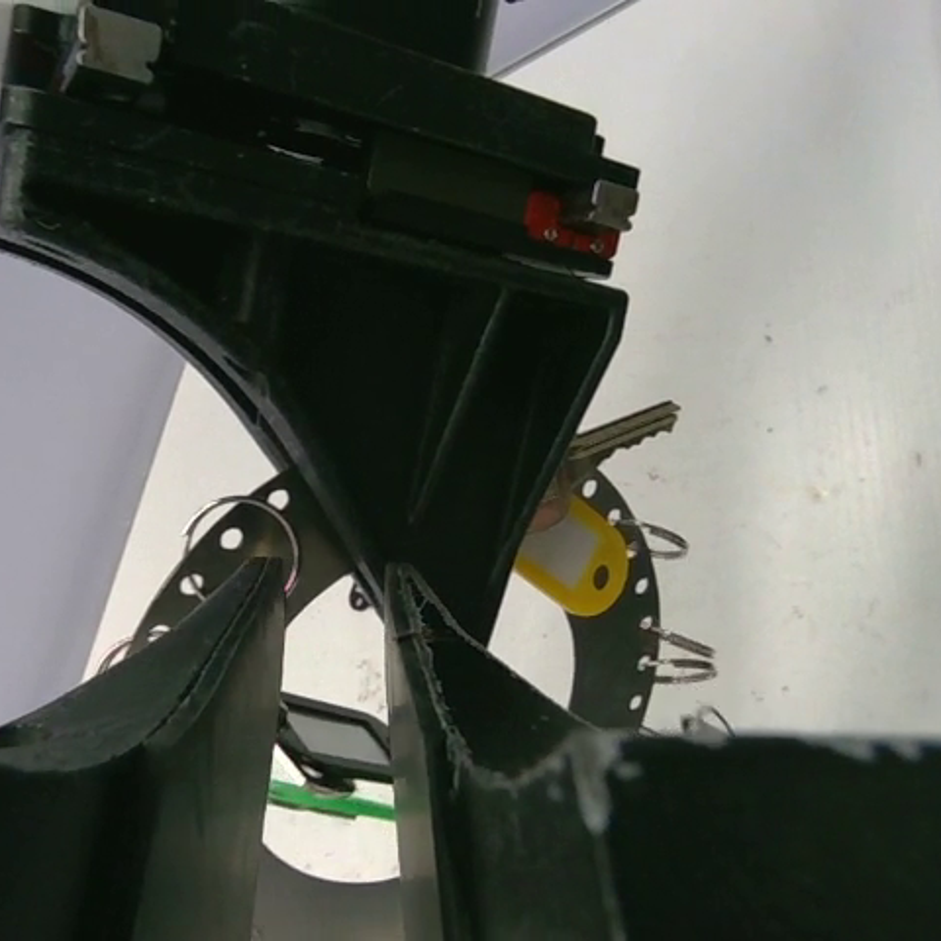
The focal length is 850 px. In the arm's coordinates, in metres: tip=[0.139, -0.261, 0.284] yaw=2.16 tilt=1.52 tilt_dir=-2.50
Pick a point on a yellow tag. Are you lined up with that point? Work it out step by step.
Yellow tag: at (571, 557)
Spot straight below the gripper: (830, 849)
Gap right in the picture ≈ 0.017 m, after correcting for the viewing angle (in raw pixels, the point is left of the landing spot)
Gap up in the picture ≈ 0.022 m
Picture right, in the arm's axes = (cos(yaw), sin(yaw)) = (cos(2.16), sin(2.16)) = (-0.556, 0.831)
Picture up, in the arm's axes = (-sin(yaw), cos(yaw)) = (-0.831, -0.556)
Move = gap right × picture right + gap up × picture up = 0.017 × (-0.556, 0.831) + 0.022 × (-0.831, -0.556) = (-0.028, 0.002) m
Goal = tip + move = (0.139, -0.261) + (-0.028, 0.002) = (0.111, -0.259) m
Distance to move = √((-0.028)² + 0.002²) = 0.028 m
Lined up (within 0.02 m)? 0.028 ≥ 0.02, so no
